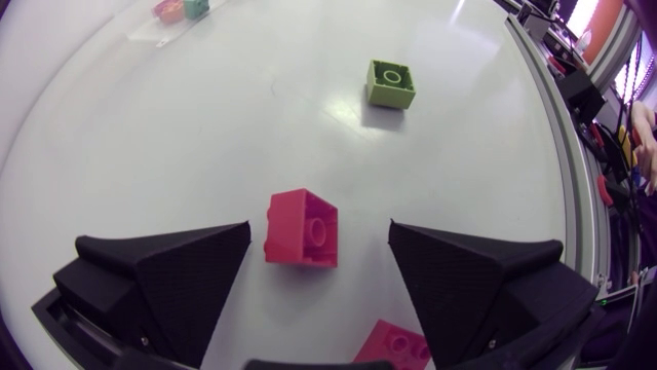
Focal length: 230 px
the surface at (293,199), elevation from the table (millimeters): 36
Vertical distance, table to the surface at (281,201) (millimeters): 34
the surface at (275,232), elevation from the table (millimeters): 31
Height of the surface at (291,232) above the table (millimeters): 34
